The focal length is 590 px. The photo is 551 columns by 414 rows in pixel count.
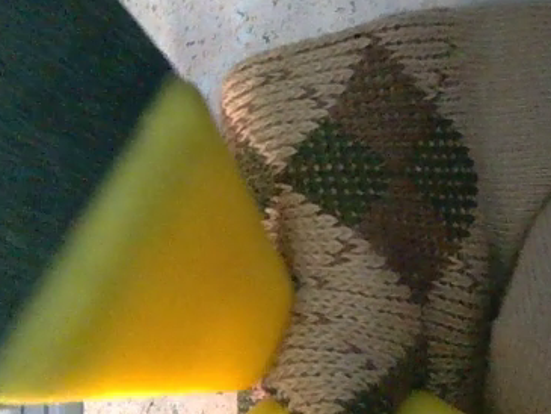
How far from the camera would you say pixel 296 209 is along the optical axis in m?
0.088

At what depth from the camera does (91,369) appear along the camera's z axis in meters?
0.057

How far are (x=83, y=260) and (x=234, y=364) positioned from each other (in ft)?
0.090

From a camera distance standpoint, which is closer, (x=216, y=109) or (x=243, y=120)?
(x=243, y=120)

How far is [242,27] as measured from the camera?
8.31 inches

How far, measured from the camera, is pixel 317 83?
9.0 centimetres

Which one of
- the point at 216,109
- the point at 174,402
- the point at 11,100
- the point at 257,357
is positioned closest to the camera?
the point at 11,100

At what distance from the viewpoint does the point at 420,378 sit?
86 millimetres

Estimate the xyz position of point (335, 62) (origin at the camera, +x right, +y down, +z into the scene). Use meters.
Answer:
(0.009, -0.022, 0.090)

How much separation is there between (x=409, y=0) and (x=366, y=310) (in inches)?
3.69

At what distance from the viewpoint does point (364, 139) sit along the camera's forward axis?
0.288 ft

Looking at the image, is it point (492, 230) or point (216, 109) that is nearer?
point (492, 230)

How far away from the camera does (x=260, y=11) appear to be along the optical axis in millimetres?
204

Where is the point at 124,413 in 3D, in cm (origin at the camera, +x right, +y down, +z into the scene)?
(-5.3, 7.3, 21.7)

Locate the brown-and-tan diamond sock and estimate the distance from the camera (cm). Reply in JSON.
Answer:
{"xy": [385, 194], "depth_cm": 8.7}

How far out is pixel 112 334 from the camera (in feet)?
0.191

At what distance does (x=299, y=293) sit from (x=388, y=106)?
1.22 inches

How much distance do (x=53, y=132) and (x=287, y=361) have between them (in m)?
0.044
